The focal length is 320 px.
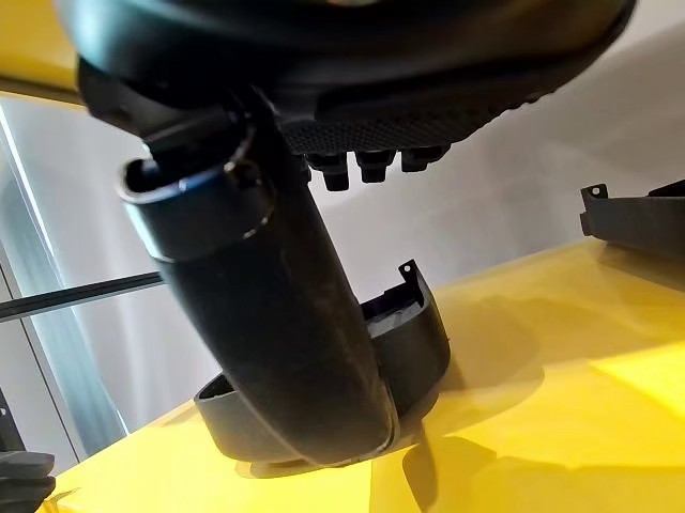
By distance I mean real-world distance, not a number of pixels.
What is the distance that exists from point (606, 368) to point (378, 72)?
147 millimetres

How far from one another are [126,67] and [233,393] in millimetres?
147

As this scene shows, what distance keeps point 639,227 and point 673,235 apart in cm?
3.1

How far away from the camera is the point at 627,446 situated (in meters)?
0.10

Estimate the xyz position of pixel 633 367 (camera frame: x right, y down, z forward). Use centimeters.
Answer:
(11.4, 4.0, 12.5)

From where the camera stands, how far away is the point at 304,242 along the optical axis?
61 millimetres

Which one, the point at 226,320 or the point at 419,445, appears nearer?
the point at 226,320

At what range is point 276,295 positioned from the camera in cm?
5.9

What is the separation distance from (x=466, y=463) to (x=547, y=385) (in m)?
0.05

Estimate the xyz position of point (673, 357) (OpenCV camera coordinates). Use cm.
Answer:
(12.8, 3.6, 12.2)

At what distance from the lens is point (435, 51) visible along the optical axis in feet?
0.16

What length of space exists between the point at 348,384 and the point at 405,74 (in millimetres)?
61

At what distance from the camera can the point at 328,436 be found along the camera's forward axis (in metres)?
0.07

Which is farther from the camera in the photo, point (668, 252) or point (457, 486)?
point (668, 252)

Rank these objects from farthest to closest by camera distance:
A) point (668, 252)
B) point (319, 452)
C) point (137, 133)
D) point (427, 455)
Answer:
point (668, 252)
point (427, 455)
point (319, 452)
point (137, 133)

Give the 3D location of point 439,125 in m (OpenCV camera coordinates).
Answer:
(0.020, -0.029, 0.067)

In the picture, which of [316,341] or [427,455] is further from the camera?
[427,455]

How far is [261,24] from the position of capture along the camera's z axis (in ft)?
0.14

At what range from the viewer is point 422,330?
157 millimetres

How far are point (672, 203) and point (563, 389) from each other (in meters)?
0.10

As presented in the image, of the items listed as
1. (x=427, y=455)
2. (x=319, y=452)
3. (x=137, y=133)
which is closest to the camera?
(x=137, y=133)

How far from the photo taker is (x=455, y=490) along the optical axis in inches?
3.94

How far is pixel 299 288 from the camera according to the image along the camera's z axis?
2.38 inches
